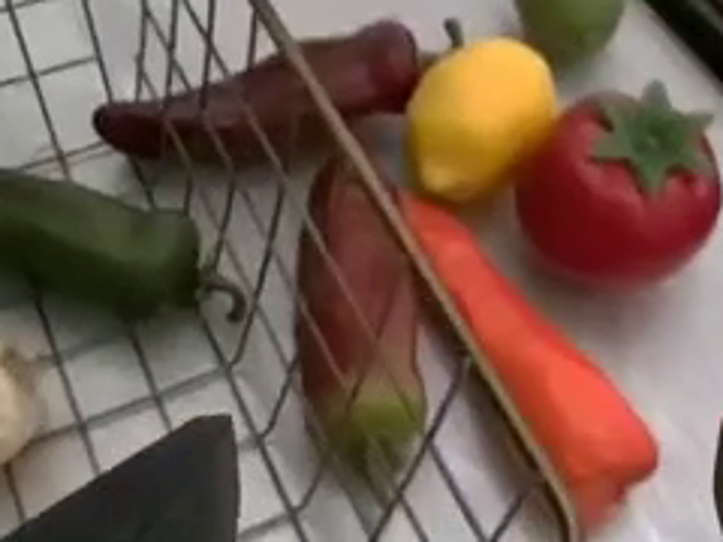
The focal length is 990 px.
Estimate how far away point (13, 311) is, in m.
0.343
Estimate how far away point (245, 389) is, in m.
0.332
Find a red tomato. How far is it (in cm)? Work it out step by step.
Pixel: (622, 188)
Endpoints: (520, 211), (714, 167)
Size in the image = sqrt((714 - 520)^2 + (211 - 167)^2) = 199 px
Real size: about 6.5 cm
Depth = focal length * real size / size in the image = 990 * 6.5 / 199 = 32.3 cm
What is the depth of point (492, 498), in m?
0.316
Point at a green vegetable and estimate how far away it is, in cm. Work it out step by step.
Pixel: (112, 254)
Endpoints: (45, 289), (74, 184)
Size in the image = sqrt((74 - 45)^2 + (289 - 184)^2) = 109 px
Real size: about 3.7 cm
Depth = focal length * real size / size in the image = 990 * 3.7 / 109 = 33.6 cm
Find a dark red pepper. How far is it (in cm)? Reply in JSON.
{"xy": [372, 64], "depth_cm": 37.2}
